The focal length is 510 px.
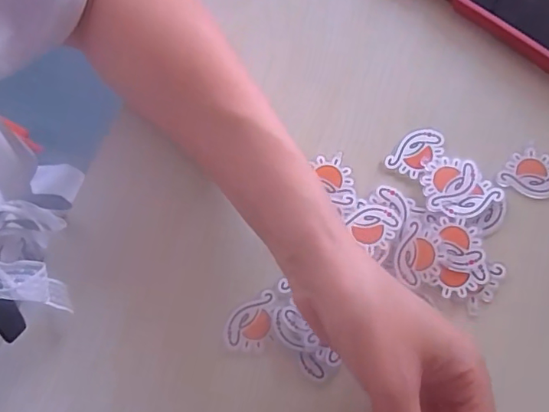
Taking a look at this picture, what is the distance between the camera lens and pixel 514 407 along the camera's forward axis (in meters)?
0.284

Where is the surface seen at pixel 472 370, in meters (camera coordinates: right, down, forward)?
(0.089, 0.074, 0.224)

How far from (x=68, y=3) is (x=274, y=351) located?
0.225 m

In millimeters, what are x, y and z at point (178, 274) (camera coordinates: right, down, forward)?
(-60, 43, 320)

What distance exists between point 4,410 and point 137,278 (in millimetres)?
102

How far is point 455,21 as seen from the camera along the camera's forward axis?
1.091 ft

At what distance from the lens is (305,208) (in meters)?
0.238

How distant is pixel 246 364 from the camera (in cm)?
30.0

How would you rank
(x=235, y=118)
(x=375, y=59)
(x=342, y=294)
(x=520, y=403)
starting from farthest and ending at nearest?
(x=375, y=59)
(x=520, y=403)
(x=235, y=118)
(x=342, y=294)

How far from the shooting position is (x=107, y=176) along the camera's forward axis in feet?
1.052

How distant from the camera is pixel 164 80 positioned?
269 mm

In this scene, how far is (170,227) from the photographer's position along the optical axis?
12.72 inches

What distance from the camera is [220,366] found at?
0.301 m

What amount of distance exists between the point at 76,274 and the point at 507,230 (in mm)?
261

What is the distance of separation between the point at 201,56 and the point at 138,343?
0.557ft

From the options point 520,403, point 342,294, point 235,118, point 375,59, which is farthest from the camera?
point 375,59

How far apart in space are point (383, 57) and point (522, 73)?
89 millimetres

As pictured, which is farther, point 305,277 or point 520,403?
point 520,403

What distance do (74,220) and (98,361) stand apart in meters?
0.086

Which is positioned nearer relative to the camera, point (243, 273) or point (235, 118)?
point (235, 118)

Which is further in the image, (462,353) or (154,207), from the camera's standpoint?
(154,207)

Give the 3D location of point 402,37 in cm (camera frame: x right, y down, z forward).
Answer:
(8.5, -11.2, 33.5)

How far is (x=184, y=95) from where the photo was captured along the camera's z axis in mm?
264
